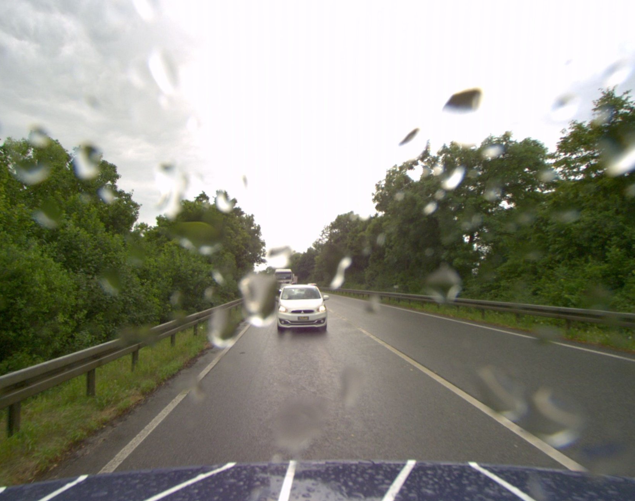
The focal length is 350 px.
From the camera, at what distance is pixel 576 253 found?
47.5 ft

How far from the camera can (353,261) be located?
53865mm

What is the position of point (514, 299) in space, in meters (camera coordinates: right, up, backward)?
(8.16, -2.12, -15.13)

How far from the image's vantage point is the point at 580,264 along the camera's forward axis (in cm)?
1405

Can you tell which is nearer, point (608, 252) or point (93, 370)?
point (93, 370)

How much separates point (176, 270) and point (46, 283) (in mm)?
6376

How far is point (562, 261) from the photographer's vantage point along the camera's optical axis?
14.5 meters

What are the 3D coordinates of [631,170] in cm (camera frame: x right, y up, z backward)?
(961, 239, -1186)

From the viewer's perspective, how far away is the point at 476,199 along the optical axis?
20.4 metres

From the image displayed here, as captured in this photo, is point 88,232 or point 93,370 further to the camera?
point 88,232

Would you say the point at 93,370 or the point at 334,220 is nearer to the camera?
the point at 93,370

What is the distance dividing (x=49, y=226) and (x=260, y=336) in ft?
21.4

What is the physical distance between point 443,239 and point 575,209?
6.14 m

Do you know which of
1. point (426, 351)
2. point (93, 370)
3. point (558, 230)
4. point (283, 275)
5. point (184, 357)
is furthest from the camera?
point (283, 275)

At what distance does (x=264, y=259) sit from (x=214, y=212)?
3412cm

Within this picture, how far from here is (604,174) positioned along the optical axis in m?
14.7

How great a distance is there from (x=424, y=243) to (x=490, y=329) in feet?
46.9

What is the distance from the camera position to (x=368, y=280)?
4064cm

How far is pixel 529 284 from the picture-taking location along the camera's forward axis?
51.3 feet

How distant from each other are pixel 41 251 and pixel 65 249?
1.78 feet

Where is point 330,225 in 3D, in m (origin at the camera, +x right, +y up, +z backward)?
(1.76, 3.79, -58.15)

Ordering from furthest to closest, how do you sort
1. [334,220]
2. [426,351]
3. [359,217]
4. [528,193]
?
[334,220] > [359,217] > [528,193] > [426,351]

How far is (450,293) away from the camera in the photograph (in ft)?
68.6
